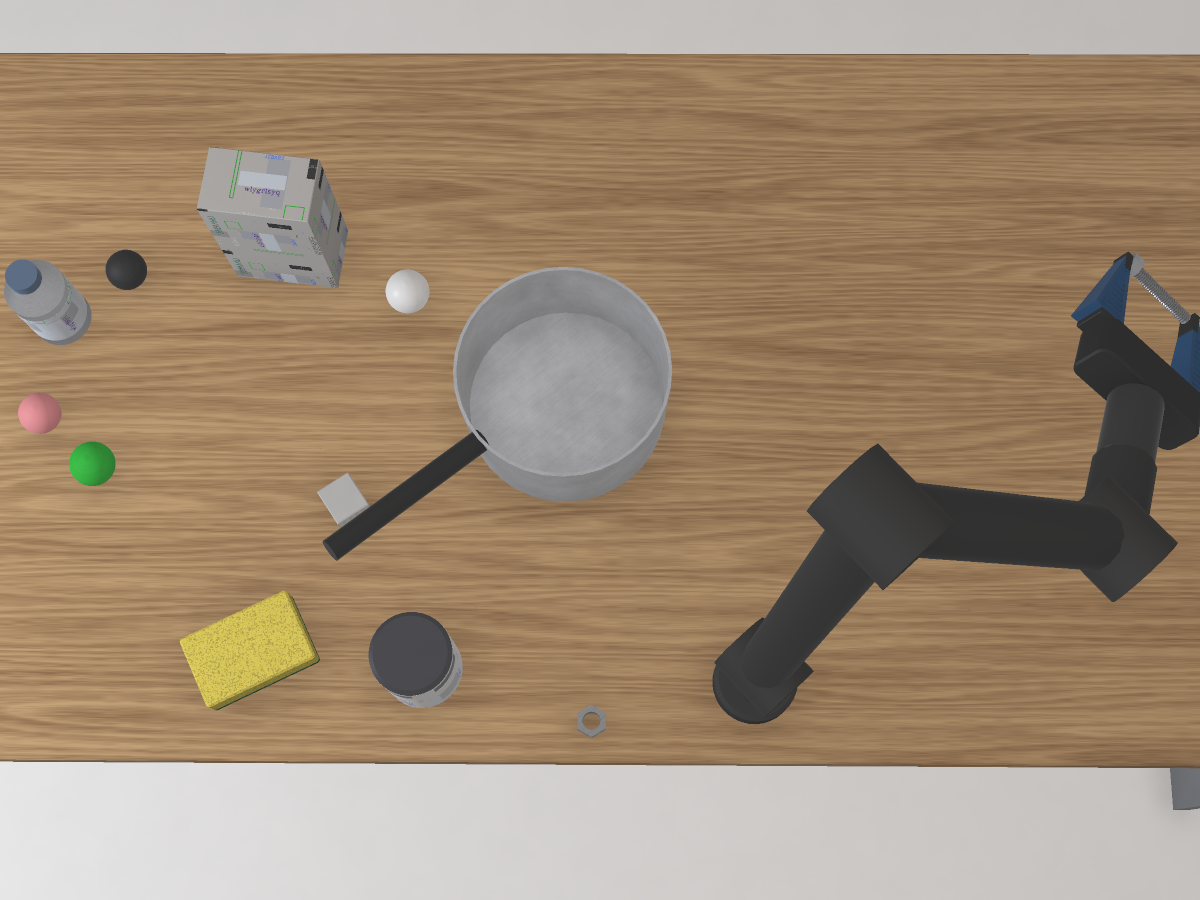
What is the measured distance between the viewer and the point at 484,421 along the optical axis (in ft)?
5.41

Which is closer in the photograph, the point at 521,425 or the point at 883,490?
the point at 883,490

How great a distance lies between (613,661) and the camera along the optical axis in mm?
1593

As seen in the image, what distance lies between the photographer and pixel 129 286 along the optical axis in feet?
5.47

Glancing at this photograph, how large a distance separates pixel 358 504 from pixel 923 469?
54.3cm

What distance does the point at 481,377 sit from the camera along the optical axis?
5.447 feet

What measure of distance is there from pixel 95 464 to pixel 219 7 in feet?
3.57

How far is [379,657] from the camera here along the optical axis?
4.874ft

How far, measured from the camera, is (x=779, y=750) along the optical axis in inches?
61.85

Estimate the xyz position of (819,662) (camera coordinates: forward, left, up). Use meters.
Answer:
(1.591, -0.206, -0.199)

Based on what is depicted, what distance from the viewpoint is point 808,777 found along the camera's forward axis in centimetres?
218.2

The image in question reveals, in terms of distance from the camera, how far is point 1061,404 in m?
1.65

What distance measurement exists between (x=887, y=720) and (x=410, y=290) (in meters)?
0.61

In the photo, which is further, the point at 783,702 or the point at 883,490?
the point at 783,702

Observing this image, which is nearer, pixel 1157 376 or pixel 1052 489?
pixel 1157 376

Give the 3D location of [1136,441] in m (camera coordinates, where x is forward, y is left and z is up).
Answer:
(1.184, -0.375, 0.006)

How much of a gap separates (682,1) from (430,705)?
1291 millimetres

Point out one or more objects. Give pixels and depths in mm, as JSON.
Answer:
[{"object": "nut", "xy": [584, 714], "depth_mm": 1567}, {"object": "bottle", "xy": [46, 301], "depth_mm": 1589}]
